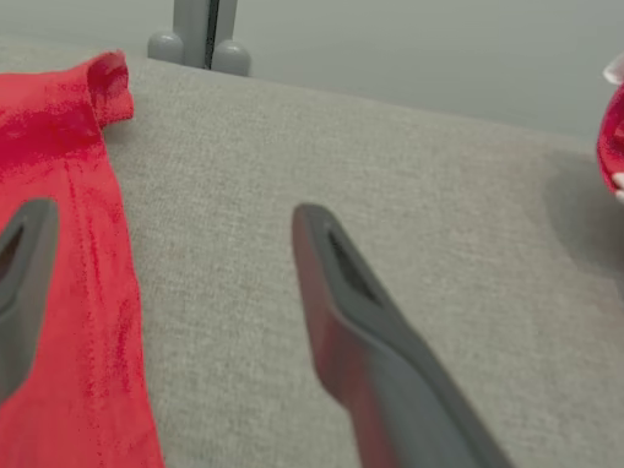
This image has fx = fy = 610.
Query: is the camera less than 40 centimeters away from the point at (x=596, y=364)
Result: Yes.
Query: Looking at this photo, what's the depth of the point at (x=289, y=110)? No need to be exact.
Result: Roughly 30 centimeters.
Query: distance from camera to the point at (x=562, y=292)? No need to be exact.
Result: Roughly 23 centimeters.
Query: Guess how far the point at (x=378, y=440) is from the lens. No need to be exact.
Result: Roughly 8 centimeters.
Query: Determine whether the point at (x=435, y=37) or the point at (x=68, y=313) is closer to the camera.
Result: The point at (x=68, y=313).
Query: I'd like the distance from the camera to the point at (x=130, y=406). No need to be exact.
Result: Roughly 15 centimeters.
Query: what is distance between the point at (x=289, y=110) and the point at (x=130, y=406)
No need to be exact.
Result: Roughly 18 centimeters.
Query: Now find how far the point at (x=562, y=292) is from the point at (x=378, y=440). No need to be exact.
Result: Roughly 17 centimeters.
